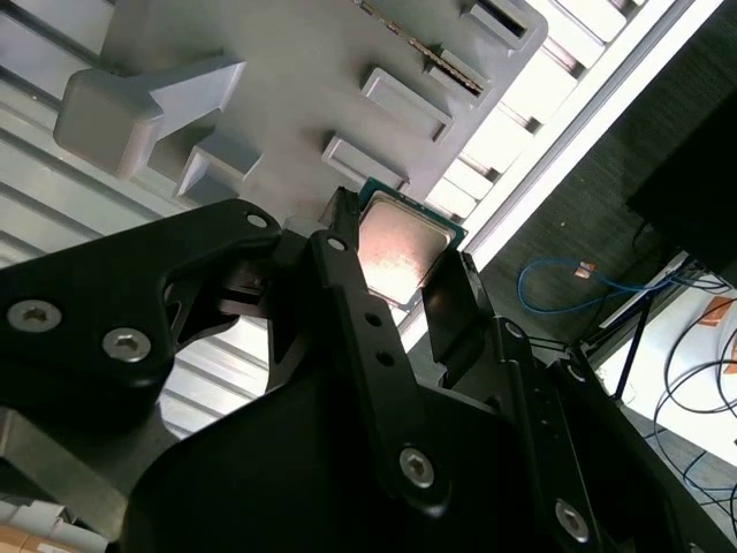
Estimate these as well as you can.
Which one is more distant from the lens: the spot at pixel <73, 84> or the spot at pixel <181, 201>?
the spot at pixel <181, 201>
Ranking the spot at pixel <433, 454> and the spot at pixel <293, 177> by distance from the camera, which comes out farther?
the spot at pixel <293, 177>
Depth order question: does the spot at pixel <237, 356> come after the spot at pixel <347, 176> going away from the camera? Write 1 for yes and 0 for no.
1
What's the distance to the spot at pixel <685, 292> from the camera position? Use millimeters.
1161mm
